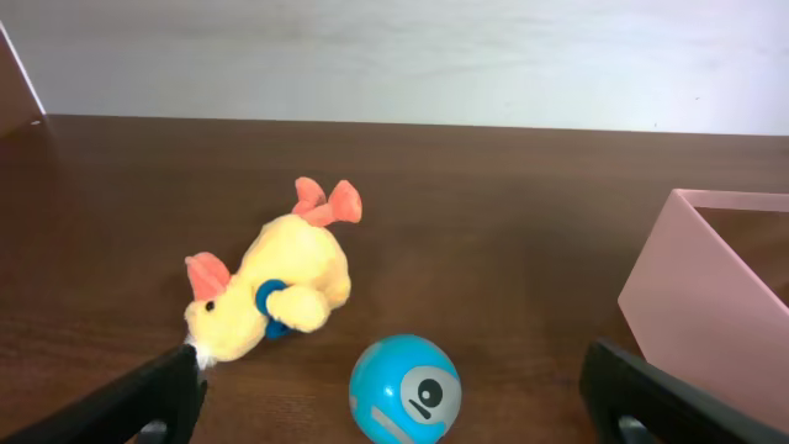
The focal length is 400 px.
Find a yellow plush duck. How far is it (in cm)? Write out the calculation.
Location: (284, 291)
Edges: (187, 339), (360, 216)
Apparent size = sqrt((360 - 187)^2 + (339 - 216)^2) = 212 px
Physical size ≈ 13.3 cm
Distance = focal length * physical size / apparent size = 400 * 13.3 / 212 = 25.1 cm
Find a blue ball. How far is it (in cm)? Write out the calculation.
Location: (403, 376)
Edges: (350, 389), (460, 389)
Apparent size = 460 - 350 = 110 px
Physical size ≈ 5.4 cm
Distance = focal length * physical size / apparent size = 400 * 5.4 / 110 = 19.6 cm
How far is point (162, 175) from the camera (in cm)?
46.2
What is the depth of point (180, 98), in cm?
59.4
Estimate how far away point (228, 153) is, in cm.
51.0
